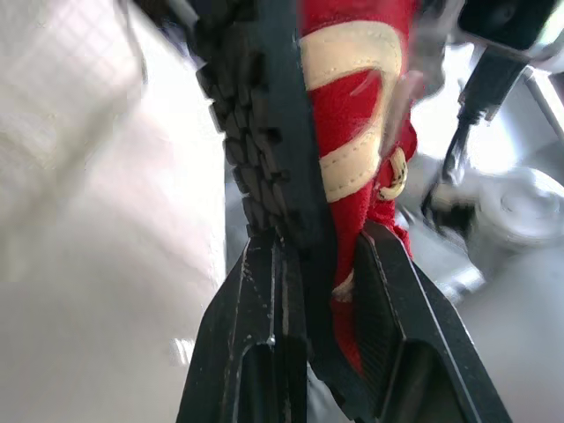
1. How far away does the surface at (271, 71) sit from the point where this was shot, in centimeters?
6.9 centimeters
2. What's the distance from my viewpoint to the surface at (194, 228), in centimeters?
37.5 centimeters
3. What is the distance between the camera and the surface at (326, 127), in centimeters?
7.3 centimeters
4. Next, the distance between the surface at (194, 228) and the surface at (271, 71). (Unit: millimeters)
324 millimeters
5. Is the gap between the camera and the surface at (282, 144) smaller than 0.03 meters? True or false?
false
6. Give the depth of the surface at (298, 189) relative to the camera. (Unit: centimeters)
7.5 centimeters
